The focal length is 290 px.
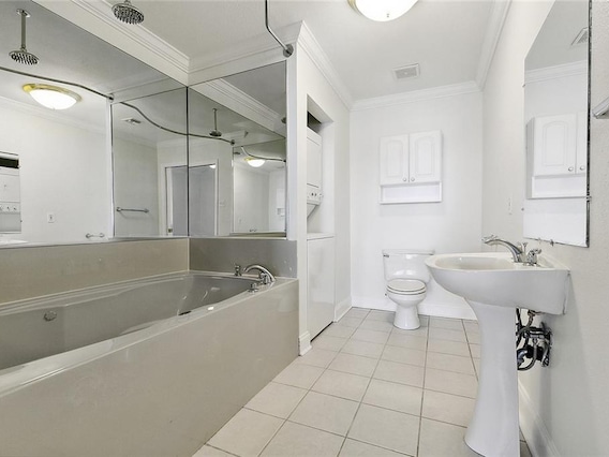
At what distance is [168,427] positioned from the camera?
3.73 ft

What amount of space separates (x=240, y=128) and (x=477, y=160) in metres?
2.34

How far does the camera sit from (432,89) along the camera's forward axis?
3.11 meters

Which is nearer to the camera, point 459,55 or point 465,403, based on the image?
point 465,403

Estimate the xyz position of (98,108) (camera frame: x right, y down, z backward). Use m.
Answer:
(-1.46, -0.84, -1.99)

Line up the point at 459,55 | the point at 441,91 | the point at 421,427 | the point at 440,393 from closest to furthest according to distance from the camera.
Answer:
1. the point at 421,427
2. the point at 440,393
3. the point at 459,55
4. the point at 441,91

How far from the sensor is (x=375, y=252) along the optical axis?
11.1 ft

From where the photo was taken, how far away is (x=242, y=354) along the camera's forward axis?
160 centimetres

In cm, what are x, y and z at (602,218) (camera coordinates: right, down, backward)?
(81, -3, -85)

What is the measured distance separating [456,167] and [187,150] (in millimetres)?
2673

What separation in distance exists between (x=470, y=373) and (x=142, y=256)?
245cm

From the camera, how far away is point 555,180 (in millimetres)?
1193

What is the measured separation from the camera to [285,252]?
7.30ft

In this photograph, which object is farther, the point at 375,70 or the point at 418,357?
the point at 375,70

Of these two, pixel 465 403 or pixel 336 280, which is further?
pixel 336 280

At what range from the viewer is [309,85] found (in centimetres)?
236

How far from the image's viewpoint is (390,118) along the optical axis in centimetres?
330

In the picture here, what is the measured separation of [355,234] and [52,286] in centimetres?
276

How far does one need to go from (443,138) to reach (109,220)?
317 centimetres

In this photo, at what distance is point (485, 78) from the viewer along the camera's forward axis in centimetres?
274

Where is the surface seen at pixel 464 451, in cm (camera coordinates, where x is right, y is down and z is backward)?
(68, 95, -130)

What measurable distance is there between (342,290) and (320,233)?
761 mm

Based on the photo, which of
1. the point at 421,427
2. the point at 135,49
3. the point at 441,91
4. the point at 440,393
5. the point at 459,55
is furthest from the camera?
the point at 441,91
